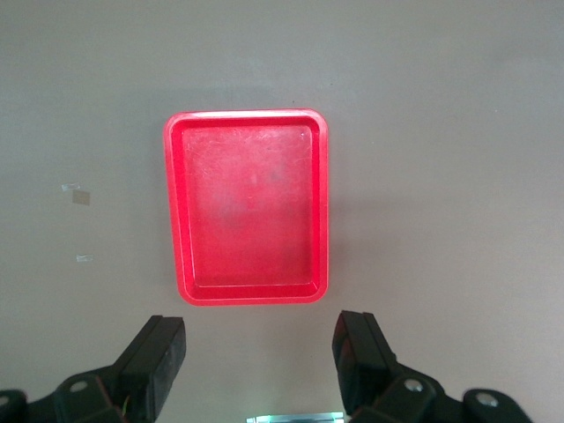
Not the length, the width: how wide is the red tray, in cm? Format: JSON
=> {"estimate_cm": 26.3}
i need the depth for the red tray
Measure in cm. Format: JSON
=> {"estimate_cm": 58.4}
